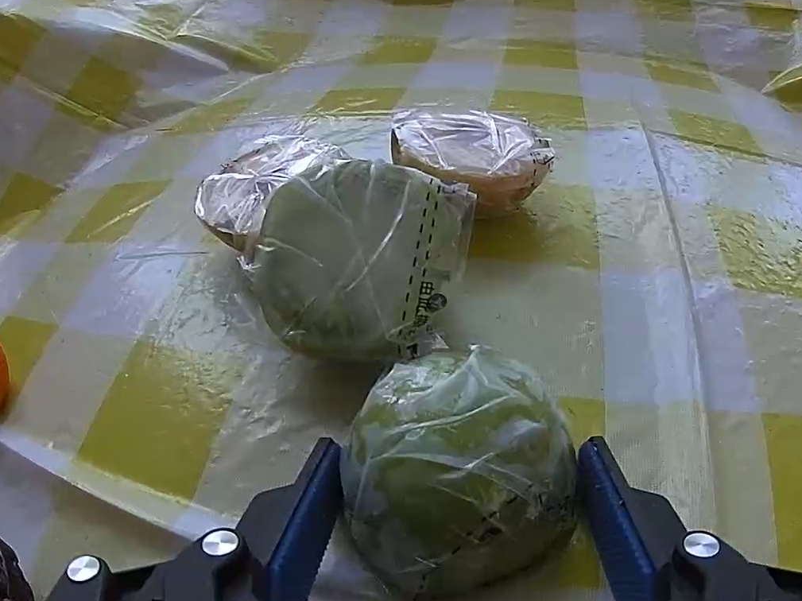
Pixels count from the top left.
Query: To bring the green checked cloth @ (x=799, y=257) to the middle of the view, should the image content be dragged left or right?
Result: left
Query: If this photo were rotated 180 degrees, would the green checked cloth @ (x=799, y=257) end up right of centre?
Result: no
